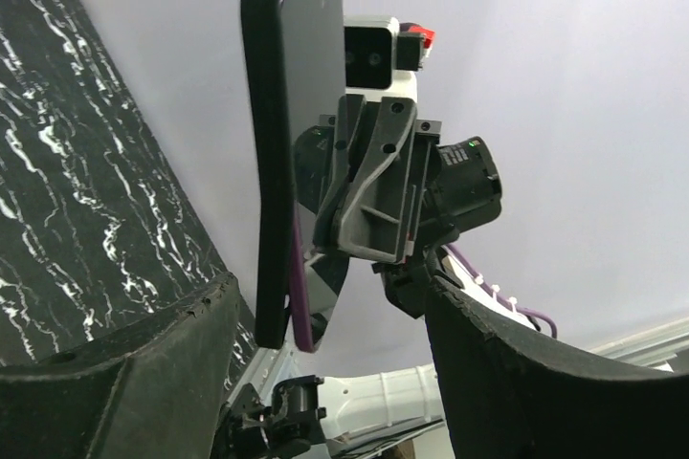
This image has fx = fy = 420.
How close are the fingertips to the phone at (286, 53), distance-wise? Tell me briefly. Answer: The gap is 7.7 cm.
